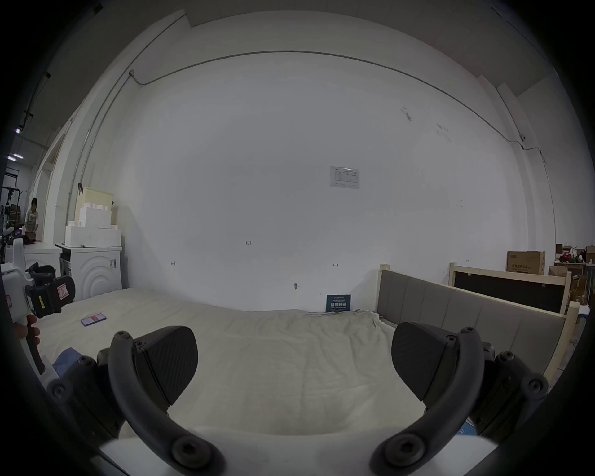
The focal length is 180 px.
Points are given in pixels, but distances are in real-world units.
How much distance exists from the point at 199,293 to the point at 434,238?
1.981m

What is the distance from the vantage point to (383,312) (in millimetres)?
962

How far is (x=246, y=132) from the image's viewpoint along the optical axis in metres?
1.210

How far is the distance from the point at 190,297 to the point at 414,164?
7.165ft

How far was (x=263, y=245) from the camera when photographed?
1193 mm

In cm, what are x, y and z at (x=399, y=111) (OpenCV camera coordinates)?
(102.5, -128.6, 127.4)

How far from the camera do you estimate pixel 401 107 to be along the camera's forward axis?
127.8cm

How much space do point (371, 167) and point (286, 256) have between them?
0.946 metres

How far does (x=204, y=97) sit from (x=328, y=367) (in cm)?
223.7

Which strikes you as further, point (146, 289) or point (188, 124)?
point (188, 124)

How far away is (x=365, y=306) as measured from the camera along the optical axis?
3.928ft

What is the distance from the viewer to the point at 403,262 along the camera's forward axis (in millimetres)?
1220

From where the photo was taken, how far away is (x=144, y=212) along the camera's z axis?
116.8cm

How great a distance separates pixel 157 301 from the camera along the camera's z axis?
93.8cm

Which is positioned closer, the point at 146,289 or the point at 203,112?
the point at 146,289

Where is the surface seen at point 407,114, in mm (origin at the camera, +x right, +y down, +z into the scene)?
(1130, -1278, 1277)

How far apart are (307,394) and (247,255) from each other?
3.097ft

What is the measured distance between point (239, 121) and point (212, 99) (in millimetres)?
488

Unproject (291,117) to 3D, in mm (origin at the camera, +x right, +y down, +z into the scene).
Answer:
(-54, -991, 1226)

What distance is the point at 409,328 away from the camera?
7.1 centimetres
